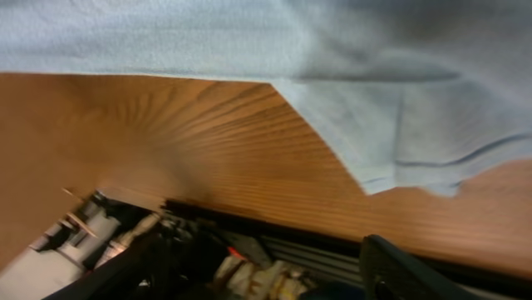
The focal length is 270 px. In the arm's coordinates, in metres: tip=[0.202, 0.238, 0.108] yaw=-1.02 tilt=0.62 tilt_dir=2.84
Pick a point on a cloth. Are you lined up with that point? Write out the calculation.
Cloth: at (401, 73)
Where the gripper would land if it went straight down: (355, 81)
Gap right in the image ≈ 0.023 m
Gap up in the image ≈ 0.012 m
Image right, in the arm's axes = (cos(yaw), sin(yaw)) = (cos(-1.02), sin(-1.02)) = (0.523, -0.852)
Image up, in the arm's axes = (-sin(yaw), cos(yaw)) = (0.852, 0.523)
Move = gap right × image right + gap up × image up = 0.023 × (0.523, -0.852) + 0.012 × (0.852, 0.523) = (0.022, -0.013) m
Goal = tip + move = (0.202, 0.238) + (0.022, -0.013) = (0.224, 0.225) m
Distance to move = √(0.022² + (-0.013)²) = 0.026 m
Lined up (within 0.02 m)? 0.026 ≥ 0.02, so no
